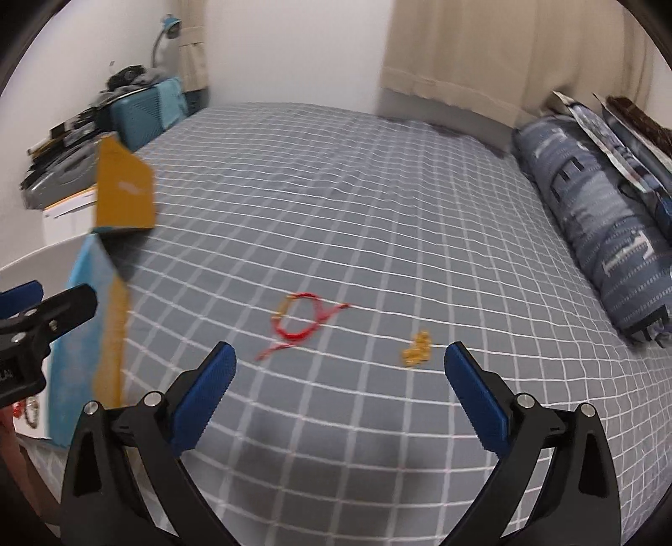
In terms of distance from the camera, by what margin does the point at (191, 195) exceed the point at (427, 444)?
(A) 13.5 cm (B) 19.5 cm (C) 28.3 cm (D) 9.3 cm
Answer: (C) 28.3 cm
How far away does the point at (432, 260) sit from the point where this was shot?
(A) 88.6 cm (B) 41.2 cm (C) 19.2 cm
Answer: (B) 41.2 cm
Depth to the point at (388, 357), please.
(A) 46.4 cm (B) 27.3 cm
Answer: (B) 27.3 cm
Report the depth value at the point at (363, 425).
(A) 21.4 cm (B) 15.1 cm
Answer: (A) 21.4 cm
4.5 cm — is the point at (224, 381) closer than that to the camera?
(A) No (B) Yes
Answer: (A) No
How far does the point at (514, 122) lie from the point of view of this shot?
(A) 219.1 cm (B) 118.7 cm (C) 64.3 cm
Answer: (C) 64.3 cm
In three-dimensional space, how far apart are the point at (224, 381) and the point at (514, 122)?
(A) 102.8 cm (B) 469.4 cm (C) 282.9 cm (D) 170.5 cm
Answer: (A) 102.8 cm
